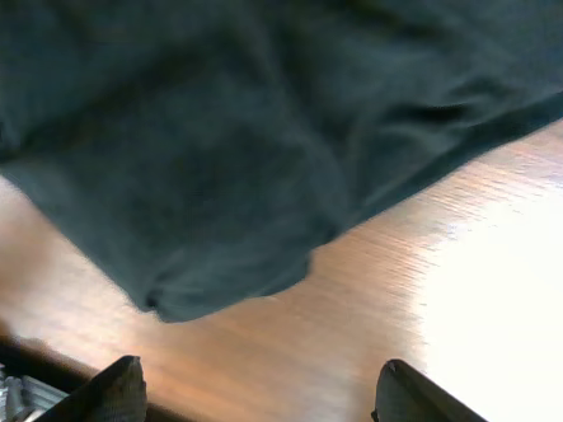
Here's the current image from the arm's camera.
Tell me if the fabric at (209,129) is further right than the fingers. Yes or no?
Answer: No.
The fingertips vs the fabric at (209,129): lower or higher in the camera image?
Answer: Lower.
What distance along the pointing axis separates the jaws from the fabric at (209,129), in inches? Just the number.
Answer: 4.7
